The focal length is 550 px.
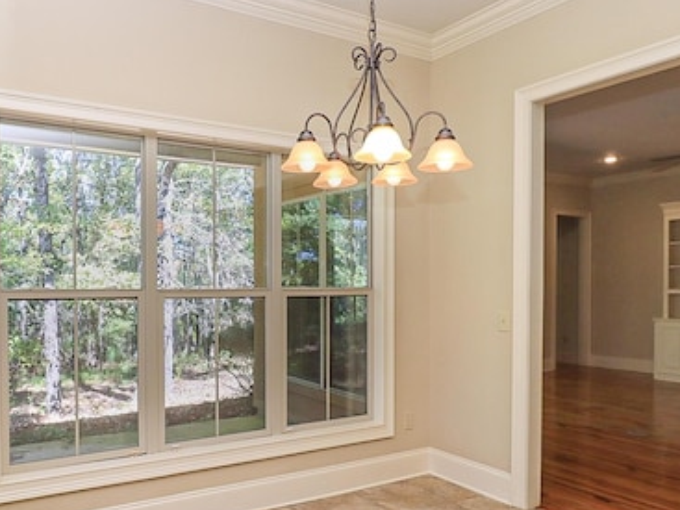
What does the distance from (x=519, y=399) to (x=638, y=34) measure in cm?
197

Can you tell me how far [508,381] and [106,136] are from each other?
8.79ft

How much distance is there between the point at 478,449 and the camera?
3585mm

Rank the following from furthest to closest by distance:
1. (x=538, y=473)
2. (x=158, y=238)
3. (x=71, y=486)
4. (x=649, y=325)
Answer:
(x=649, y=325) > (x=538, y=473) > (x=158, y=238) > (x=71, y=486)

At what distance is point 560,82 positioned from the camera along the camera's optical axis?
333 centimetres

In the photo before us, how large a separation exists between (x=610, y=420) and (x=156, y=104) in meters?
5.17

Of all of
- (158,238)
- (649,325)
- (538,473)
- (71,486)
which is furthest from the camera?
(649,325)

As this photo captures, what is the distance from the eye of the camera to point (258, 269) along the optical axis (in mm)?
3245

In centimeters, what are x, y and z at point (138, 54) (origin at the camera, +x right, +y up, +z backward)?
(-105, 102, -280)

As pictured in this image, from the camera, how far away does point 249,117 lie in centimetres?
317

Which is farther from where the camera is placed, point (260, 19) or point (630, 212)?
point (630, 212)

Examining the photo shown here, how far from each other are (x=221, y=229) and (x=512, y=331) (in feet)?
5.95

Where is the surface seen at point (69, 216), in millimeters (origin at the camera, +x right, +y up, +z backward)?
(-1349, 195, -2588)

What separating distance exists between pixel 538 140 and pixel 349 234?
1210 mm

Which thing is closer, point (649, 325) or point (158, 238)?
point (158, 238)

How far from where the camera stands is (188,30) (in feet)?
9.79

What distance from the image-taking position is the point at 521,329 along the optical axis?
11.1ft

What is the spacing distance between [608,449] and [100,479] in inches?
156

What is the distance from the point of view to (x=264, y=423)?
10.5ft

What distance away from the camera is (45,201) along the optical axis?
99.6 inches

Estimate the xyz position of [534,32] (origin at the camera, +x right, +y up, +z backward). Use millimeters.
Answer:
(1066, 1246, -3491)

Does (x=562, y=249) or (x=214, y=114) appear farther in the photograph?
(x=562, y=249)

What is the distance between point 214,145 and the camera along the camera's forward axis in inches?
122
